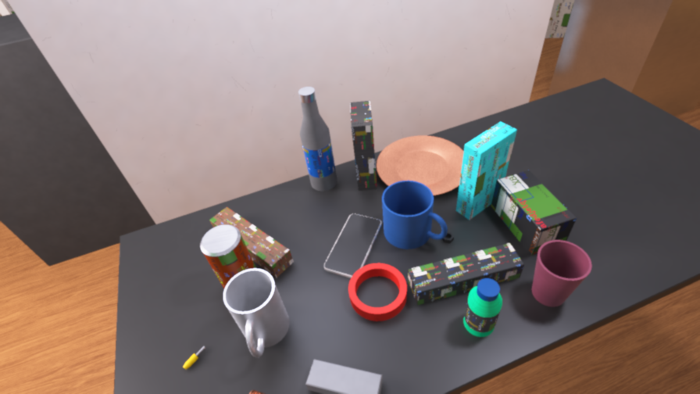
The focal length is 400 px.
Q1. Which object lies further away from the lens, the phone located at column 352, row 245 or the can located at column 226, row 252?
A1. The phone sits farther back.

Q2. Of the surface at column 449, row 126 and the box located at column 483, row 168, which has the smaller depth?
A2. Looks like the box located at column 483, row 168.

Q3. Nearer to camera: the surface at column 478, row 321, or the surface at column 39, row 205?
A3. The nearer one is the surface at column 478, row 321.

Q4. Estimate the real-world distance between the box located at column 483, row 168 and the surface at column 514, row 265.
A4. 17.2 centimetres or so.

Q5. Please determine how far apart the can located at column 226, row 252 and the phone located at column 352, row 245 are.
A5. Close to 23.7 centimetres.

